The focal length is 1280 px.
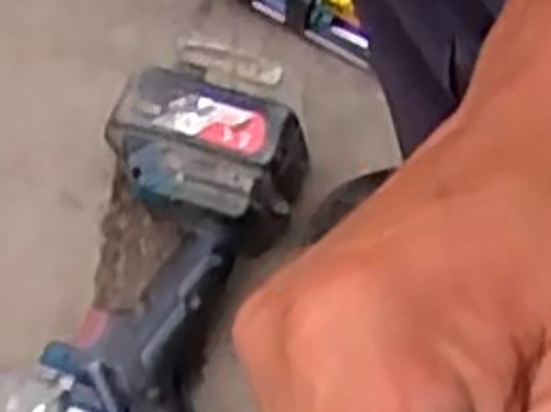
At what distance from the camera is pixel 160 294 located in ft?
2.474

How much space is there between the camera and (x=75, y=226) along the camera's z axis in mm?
812

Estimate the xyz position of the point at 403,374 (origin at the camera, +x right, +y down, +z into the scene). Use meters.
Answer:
(0.021, 0.027, 0.210)

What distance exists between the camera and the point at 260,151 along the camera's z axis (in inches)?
29.48

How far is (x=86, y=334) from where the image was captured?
744 millimetres

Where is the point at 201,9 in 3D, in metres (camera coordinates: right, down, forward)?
(-0.051, -0.134, 0.865)

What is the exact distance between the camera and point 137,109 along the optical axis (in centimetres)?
76.1

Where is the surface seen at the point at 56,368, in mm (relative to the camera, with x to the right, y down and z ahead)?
(-124, 91, 730)

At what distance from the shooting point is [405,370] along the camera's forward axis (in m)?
0.210

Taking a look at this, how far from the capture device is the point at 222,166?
2.432 ft

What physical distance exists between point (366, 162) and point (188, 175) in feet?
0.433

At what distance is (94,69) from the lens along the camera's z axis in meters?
0.842

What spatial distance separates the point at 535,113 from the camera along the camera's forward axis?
0.244 meters
